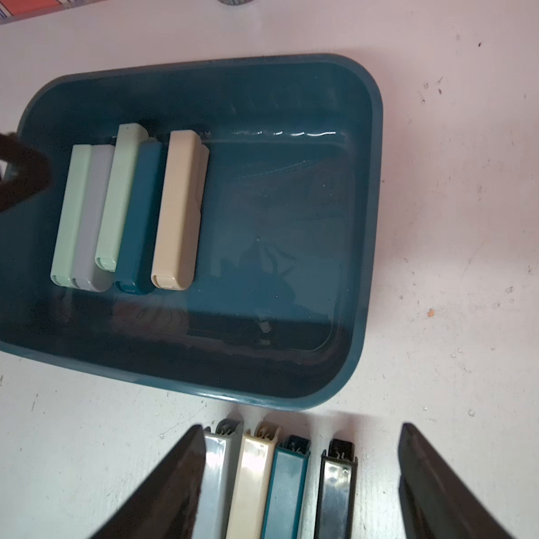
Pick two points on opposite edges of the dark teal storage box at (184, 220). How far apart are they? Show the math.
True span ≈ 24.9 cm
Edge pixels: (159, 387), (208, 61)
Span in pixels = √((208 - 159)² + (387 - 61)²) = 330 px
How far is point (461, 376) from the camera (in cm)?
24.2
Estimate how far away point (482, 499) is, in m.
0.227
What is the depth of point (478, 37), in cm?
28.4
